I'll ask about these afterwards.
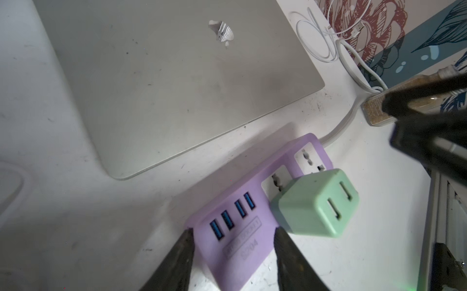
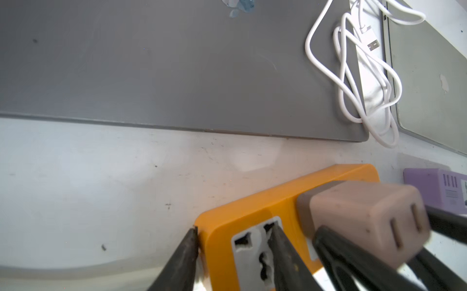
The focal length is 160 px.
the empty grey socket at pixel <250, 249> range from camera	8.7 cm
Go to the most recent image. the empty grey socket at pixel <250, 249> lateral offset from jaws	right: 0.9 cm
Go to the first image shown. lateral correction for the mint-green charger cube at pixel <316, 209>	right
